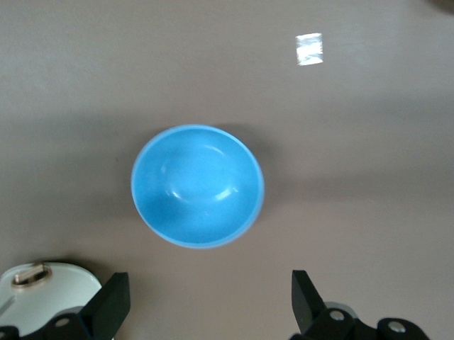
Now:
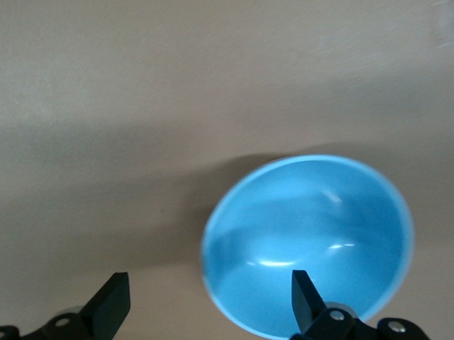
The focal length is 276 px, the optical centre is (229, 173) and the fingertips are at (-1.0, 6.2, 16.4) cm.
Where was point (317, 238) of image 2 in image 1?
[212, 184]
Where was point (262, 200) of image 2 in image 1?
[175, 151]
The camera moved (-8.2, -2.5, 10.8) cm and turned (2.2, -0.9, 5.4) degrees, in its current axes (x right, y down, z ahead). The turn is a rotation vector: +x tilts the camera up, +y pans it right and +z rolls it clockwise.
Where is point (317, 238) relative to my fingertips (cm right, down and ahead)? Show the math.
Match in image 1: (212, 184)
Lens distortion: small
With the camera's turn undone = (212, 184) rotated by (-2.2, 0.9, -5.4) degrees = (218, 196)
Disparity in x = 218 − 317 = -99 px
Pixels from centre = 218 − 229 = -11 px
Depth = (focal length × move right − pixels from centre × move ahead) ÷ disparity = (276 × (-8.2) − (-11) × 10.8) ÷ (-99) = (-2263.2 − (-118.8)) ÷ (-99) = -2144.4 ÷ (-99) = 21.7 cm
Right of the camera = (x − centre x) × depth ÷ focal length = (317 − 229) × 21.7 ÷ 276 = 6.9 cm
Down from the camera = (y − centre y) × depth ÷ focal length = (238 − 173) × 21.7 ÷ 276 = 5.1 cm
Offset = (right, down, depth) − fingertips = (6.9, 5.1, 21.7) − (-1.0, 6.2, 16.4) = (7.9, -1.1, 5.3) cm
Between the fingers? no
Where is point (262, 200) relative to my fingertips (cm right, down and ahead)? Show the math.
Match in image 1: (175, 151)
Lens distortion: small
With the camera's turn undone = (175, 151) rotated by (-2.2, 0.9, -5.4) degrees = (178, 167)
Disparity in x = 178 − 262 = -84 px
Pixels from centre = 178 − 229 = -51 px
Depth = (focal length × move right − pixels from centre × move ahead) ÷ disparity = (276 × (-8.2) − (-51) × 10.8) ÷ (-84) = (-2263.2 − (-550.8)) ÷ (-84) = -1712.4 ÷ (-84) = 20.4 cm
Right of the camera = (x − centre x) × depth ÷ focal length = (262 − 229) × 20.4 ÷ 276 = 2.4 cm
Down from the camera = (y − centre y) × depth ÷ focal length = (200 − 173) × 20.4 ÷ 276 = 2.0 cm
Offset = (right, down, depth) − fingertips = (2.4, 2.0, 20.4) − (-1.0, 6.2, 16.4) = (3.4, -4.2, 4.0) cm
Between the fingers? no
